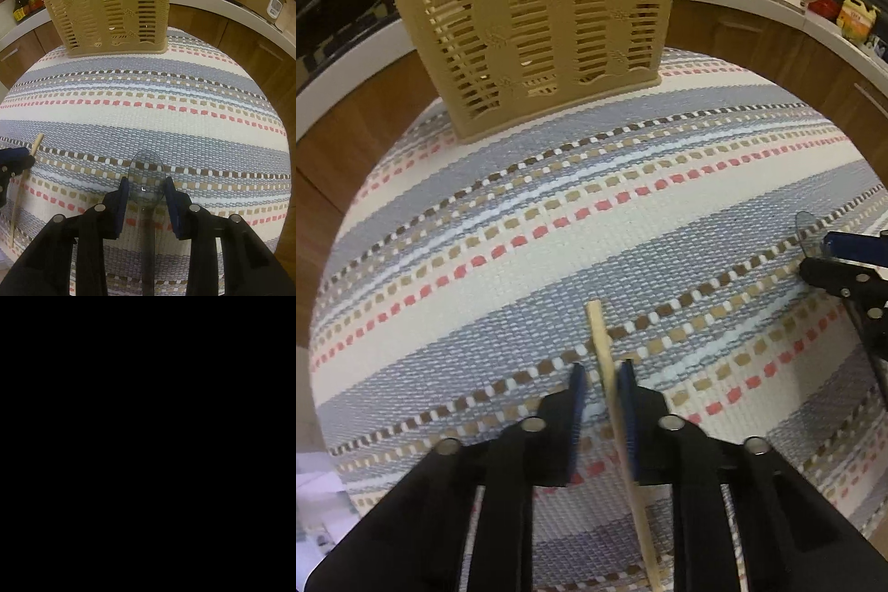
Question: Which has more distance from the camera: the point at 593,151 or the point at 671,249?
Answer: I think the point at 593,151.

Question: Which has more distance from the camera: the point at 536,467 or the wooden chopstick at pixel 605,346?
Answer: I think the wooden chopstick at pixel 605,346.

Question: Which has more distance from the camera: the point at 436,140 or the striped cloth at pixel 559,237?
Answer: I think the point at 436,140.

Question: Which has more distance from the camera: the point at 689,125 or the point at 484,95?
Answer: I think the point at 689,125.

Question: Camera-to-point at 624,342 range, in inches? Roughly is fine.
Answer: 5 inches, roughly.

